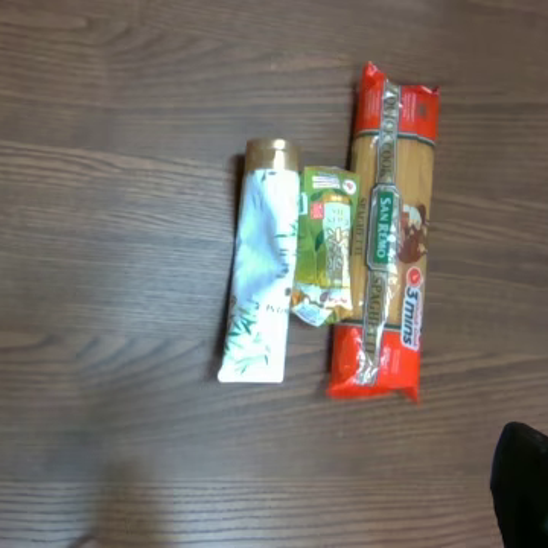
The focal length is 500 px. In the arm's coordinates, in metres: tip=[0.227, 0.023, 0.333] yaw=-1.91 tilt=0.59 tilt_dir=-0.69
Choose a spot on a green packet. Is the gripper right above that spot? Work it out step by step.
Green packet: at (321, 305)
Spot straight below the gripper: (132, 349)
Gap right in the picture ~ 0.157 m
Gap up in the picture ~ 0.041 m
Picture right, in the arm's axes = (cos(yaw), sin(yaw)) = (cos(-1.91), sin(-1.91)) = (-0.333, -0.943)
Picture up, in the arm's axes = (-sin(yaw), cos(yaw)) = (0.943, -0.333)
Move = gap right * picture right + gap up * picture up = 0.157 * (-0.333, -0.943) + 0.041 * (0.943, -0.333) = (-0.014, -0.162) m
Goal = tip + move = (0.227, 0.023) + (-0.014, -0.162) = (0.213, -0.139) m
Length of the move = sqrt((-0.014)**2 + (-0.162)**2) = 0.163 m
Lined up (within 0.02 m)? 0.163 >= 0.02, so no
